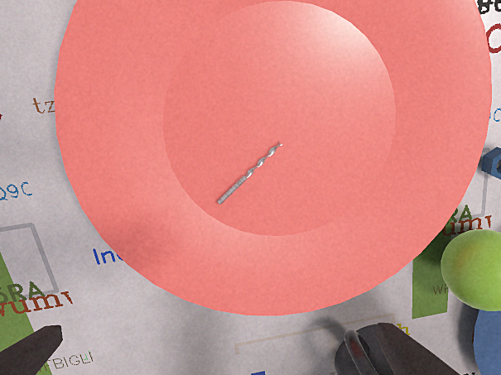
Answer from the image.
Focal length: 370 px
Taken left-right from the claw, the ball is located 6.2 inches to the right.
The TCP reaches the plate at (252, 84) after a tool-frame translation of 0.3 inches to the right, 2.8 inches up and 5.7 inches forward.
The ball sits 9.4 inches from the camera.
